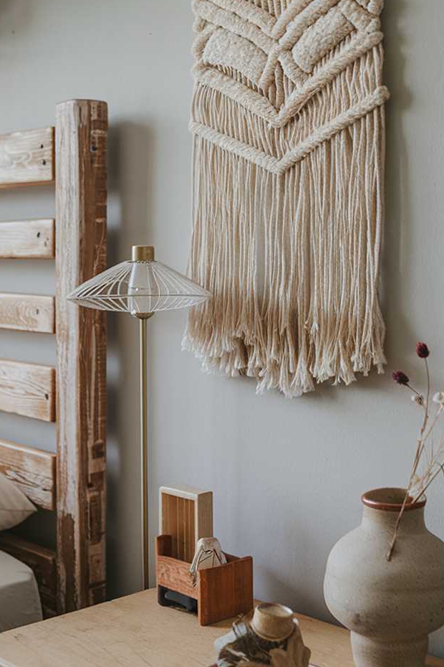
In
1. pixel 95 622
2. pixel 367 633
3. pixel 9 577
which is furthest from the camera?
pixel 9 577

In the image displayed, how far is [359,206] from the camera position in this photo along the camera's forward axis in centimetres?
136

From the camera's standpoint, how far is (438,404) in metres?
1.30

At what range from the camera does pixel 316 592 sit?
1.49 meters

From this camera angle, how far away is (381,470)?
1.39 metres

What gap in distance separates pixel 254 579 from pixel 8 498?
0.57 m

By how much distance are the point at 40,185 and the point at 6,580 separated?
779mm

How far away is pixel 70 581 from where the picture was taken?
176 centimetres

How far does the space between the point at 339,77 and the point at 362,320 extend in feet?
1.22

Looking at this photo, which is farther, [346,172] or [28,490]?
[28,490]

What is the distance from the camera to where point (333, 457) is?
1452 mm

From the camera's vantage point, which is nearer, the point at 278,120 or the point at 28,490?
the point at 278,120

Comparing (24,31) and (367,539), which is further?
(24,31)

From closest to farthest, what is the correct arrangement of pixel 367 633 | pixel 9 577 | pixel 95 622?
pixel 367 633
pixel 95 622
pixel 9 577

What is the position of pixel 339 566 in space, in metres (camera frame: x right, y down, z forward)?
(0.15, 0.30, 1.19)

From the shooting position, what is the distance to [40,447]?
77.4 inches

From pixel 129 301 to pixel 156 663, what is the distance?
571 millimetres

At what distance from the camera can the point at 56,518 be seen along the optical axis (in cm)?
185

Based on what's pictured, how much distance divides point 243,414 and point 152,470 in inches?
10.6

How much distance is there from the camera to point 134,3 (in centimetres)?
173

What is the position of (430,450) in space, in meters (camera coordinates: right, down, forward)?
(0.30, 0.17, 1.32)

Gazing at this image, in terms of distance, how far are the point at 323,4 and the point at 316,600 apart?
0.93 m

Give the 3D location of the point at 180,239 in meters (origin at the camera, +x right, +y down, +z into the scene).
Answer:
(-0.08, -0.17, 1.68)
